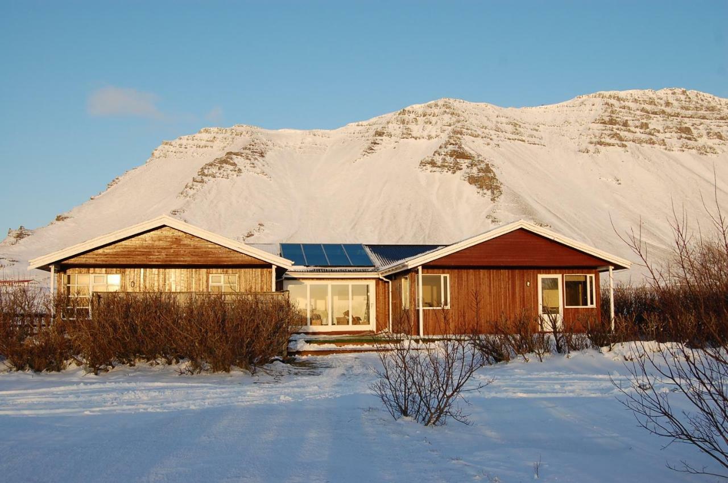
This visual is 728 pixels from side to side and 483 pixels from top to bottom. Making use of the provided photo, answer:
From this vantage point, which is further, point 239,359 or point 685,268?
point 239,359

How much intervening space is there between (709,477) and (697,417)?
1.51 meters

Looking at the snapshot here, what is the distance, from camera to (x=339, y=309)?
2675 centimetres

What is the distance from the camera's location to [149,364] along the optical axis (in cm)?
1513

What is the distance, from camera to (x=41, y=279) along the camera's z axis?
7231 cm

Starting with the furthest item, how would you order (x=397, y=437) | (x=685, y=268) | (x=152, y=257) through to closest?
(x=152, y=257), (x=397, y=437), (x=685, y=268)

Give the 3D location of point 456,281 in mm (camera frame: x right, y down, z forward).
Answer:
(3330, 1434, 23562)

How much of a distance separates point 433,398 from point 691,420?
3288 mm

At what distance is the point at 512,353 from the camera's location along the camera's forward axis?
15570mm

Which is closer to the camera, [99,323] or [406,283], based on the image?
[99,323]

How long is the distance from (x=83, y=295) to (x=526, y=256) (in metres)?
15.6

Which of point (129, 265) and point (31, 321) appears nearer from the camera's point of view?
point (31, 321)

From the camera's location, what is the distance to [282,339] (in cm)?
1602

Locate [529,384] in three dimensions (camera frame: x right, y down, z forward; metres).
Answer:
(3.08, 2.66, 12.19)

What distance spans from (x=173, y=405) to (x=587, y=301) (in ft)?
60.0

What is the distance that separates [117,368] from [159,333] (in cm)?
132

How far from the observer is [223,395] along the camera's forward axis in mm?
11227

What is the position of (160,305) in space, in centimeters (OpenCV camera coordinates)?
(-477, 150, 1530)

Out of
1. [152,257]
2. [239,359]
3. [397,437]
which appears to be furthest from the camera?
[152,257]

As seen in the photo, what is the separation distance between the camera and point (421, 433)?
816cm

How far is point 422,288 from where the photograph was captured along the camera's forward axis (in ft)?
77.0

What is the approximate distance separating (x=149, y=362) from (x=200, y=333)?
1850 millimetres

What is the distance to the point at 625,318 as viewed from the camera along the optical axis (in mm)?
22953
